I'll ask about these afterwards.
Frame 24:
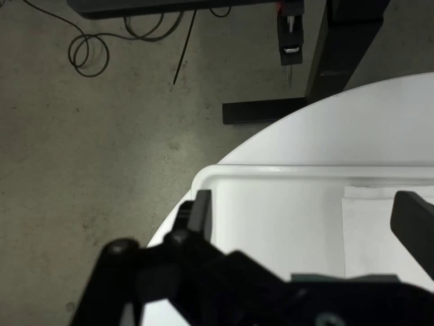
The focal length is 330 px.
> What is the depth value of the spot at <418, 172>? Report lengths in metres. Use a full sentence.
The spot at <418, 172> has a depth from the camera of 0.35m.
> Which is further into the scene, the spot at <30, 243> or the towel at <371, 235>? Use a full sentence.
Comparing the towel at <371, 235> and the spot at <30, 243>, the more distant object is the spot at <30, 243>.
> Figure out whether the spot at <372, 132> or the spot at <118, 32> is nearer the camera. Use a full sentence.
Comparing the spot at <118, 32> with the spot at <372, 132>, the nearer to the camera is the spot at <372, 132>.
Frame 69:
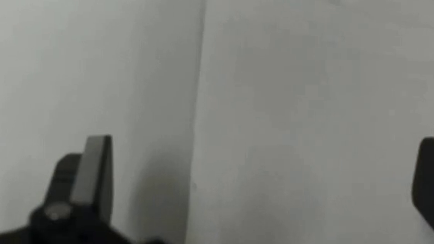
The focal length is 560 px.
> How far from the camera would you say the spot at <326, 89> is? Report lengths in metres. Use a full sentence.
The spot at <326, 89> sits 0.21m from the camera.
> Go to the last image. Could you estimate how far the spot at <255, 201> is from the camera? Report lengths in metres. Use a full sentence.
The spot at <255, 201> appears at a camera distance of 0.20m.
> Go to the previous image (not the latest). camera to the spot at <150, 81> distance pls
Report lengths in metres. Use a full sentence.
From where the picture was taken, the spot at <150, 81> is about 1.34m away.
